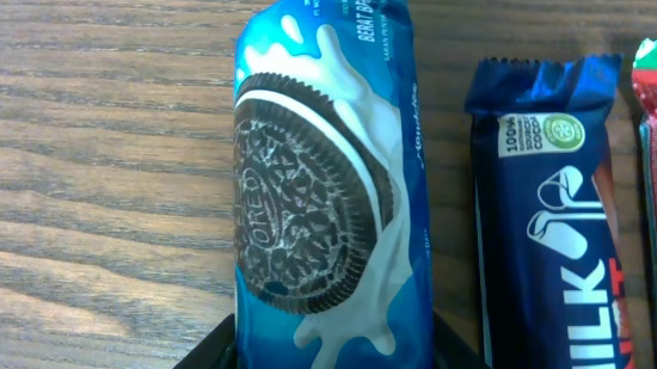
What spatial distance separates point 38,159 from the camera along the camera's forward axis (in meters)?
0.12

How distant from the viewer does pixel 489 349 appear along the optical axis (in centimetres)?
9.5

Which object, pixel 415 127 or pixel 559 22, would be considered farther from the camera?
pixel 559 22

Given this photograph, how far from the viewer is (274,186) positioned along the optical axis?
2.95 inches

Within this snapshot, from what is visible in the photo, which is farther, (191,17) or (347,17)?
(191,17)

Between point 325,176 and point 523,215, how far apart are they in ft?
0.16

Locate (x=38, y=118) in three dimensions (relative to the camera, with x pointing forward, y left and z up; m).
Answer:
(0.125, 0.094, 0.021)

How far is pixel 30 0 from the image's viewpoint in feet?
0.44

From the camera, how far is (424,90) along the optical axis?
0.377 ft

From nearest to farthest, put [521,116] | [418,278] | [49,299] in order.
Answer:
[418,278]
[521,116]
[49,299]

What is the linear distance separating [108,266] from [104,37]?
75mm

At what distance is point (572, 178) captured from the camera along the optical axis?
0.09 metres

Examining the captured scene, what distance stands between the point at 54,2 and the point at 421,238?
0.477 feet

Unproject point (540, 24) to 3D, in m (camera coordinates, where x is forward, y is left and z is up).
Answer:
(0.117, -0.063, 0.048)

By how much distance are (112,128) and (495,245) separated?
0.383ft

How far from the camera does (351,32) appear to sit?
0.08 meters

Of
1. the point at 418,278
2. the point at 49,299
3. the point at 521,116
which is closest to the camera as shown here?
the point at 418,278

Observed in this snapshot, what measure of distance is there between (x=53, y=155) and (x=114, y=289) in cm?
4.8

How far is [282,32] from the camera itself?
7.8 cm

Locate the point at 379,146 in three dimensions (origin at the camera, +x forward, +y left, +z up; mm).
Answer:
(73, -10, 7)

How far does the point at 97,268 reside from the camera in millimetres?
114

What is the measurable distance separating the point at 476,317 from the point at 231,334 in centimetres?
6.4

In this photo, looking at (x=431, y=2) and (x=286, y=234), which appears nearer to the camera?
(x=286, y=234)
